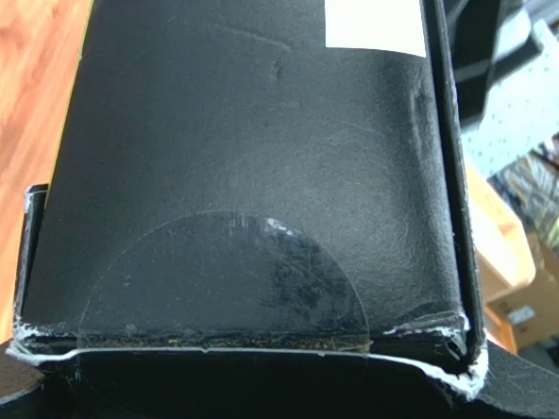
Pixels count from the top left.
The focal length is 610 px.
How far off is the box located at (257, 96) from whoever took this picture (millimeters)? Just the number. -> 89
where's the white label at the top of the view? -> It's on top of the black box, toward its right side.
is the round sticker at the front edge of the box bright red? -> No, the sticker there is clear, so the black shows through it.
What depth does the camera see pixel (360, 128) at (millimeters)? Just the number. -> 86
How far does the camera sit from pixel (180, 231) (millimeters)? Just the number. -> 79
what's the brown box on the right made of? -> looks like cardboard
